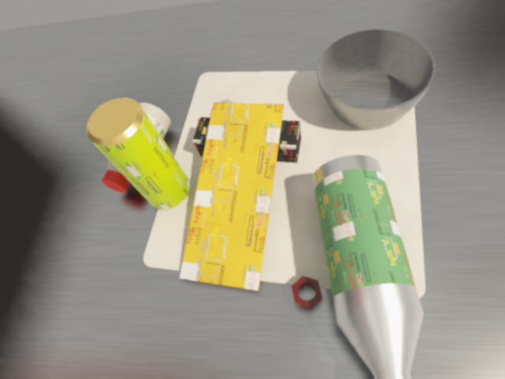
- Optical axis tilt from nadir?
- 30 deg
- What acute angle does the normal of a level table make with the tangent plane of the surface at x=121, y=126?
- 90 deg
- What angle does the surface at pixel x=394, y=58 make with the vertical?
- 18 deg
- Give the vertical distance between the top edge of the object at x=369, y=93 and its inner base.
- 0.05m
